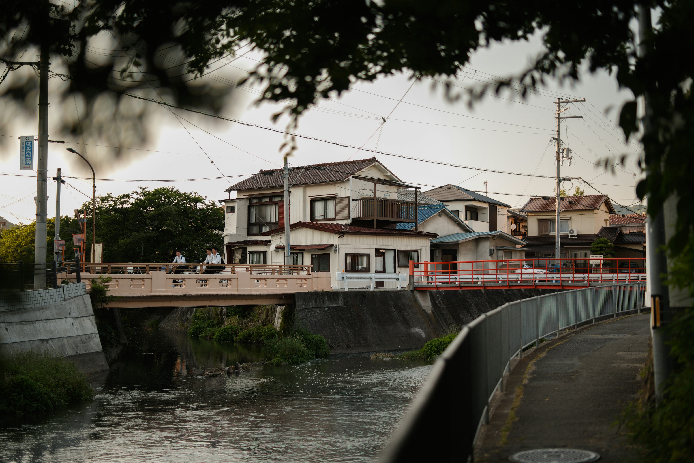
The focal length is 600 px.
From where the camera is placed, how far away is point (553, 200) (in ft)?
161

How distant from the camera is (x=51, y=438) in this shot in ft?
37.0

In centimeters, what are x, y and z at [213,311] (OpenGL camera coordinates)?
(-757, -452, -3372)

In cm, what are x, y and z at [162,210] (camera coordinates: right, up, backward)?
(-87, 10, -280)

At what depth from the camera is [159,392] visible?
16.5m

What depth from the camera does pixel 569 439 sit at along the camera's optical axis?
5824mm

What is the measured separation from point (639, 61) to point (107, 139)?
2.08 metres

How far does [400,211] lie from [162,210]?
102 feet

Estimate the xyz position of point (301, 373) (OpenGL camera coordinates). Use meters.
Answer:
(-1.48, -4.65, -19.48)

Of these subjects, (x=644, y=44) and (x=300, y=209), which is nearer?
(x=644, y=44)

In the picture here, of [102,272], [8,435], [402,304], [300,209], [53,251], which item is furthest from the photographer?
[300,209]

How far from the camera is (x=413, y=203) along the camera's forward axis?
112ft

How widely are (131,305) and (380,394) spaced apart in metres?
10.1

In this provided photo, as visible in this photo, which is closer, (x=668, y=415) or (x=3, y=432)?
(x=668, y=415)

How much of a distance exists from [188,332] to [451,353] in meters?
31.2

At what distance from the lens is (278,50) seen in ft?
6.04

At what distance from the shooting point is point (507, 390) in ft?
27.8

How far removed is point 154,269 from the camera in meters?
27.0

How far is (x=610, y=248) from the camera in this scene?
41.9m

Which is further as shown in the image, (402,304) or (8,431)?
(402,304)

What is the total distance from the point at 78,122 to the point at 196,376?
61.5 ft

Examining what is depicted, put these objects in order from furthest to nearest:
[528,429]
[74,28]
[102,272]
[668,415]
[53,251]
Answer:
[102,272] > [528,429] > [668,415] > [53,251] > [74,28]

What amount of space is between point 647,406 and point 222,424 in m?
9.20
